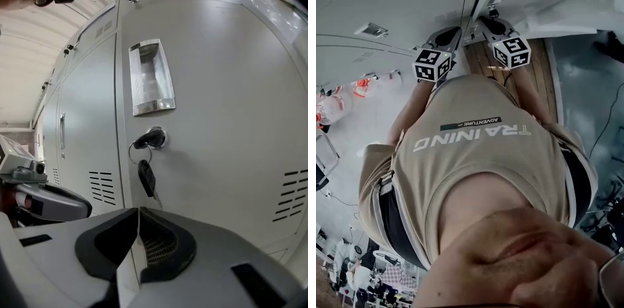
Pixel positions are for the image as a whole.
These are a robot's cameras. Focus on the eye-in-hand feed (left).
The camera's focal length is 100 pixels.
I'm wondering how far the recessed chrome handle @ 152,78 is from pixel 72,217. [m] 0.210 m
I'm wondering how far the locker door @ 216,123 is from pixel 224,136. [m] 0.016 m
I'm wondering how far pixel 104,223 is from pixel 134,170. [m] 0.082 m
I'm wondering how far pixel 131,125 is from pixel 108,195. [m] 0.128 m
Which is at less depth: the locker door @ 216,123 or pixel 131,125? the locker door @ 216,123
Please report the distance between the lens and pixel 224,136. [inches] 3.7 in
